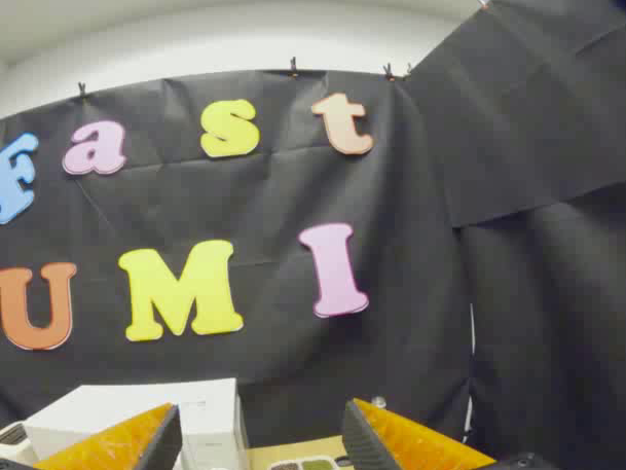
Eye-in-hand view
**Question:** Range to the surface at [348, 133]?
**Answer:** Maybe 105.7 centimeters.

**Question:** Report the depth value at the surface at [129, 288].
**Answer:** Roughly 83.0 centimeters from the viewpoint.

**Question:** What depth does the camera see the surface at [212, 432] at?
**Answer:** Roughly 40.8 centimeters.

